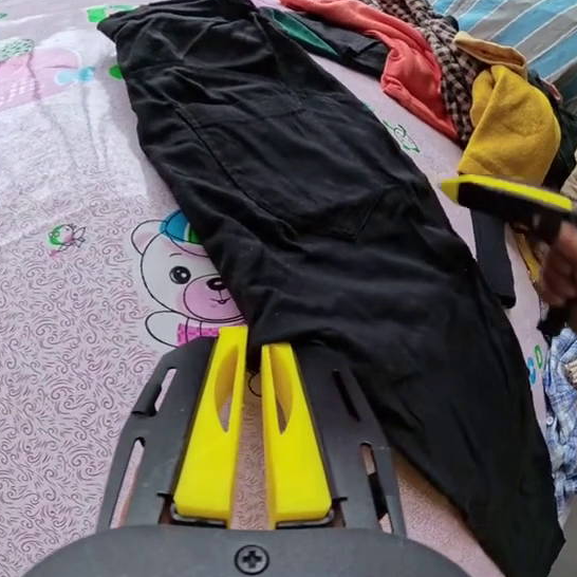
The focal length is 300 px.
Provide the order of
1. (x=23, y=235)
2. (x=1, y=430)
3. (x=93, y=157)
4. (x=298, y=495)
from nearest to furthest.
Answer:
(x=298, y=495) → (x=1, y=430) → (x=23, y=235) → (x=93, y=157)

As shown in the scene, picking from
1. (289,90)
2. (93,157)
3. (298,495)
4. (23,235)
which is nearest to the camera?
(298,495)

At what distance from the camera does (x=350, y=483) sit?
0.063m

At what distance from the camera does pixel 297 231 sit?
0.690 ft

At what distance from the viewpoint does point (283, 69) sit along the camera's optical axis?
27.3cm

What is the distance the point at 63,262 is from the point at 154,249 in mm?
52

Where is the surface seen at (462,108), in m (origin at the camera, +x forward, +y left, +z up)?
(0.444, -0.317, 0.329)

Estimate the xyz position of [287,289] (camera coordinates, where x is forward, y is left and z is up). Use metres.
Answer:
(0.182, 0.000, 0.000)

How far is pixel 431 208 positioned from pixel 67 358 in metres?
0.326

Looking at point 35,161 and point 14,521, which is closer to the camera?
point 14,521

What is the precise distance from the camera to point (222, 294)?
167 mm

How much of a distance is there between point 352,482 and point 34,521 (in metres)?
0.141

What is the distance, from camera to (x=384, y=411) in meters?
0.185

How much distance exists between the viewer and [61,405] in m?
0.104

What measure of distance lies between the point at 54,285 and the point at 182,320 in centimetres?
7.3

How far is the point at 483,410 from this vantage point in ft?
0.762

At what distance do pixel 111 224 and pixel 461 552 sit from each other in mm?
385

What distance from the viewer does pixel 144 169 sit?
17.9 cm

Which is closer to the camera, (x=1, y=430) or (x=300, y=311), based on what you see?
(x=1, y=430)

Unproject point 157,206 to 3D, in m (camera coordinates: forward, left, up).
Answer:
(0.171, 0.079, 0.053)

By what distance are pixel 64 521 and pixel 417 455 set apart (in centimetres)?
22.2

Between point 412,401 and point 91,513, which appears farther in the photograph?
point 412,401

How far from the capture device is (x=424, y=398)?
201 millimetres
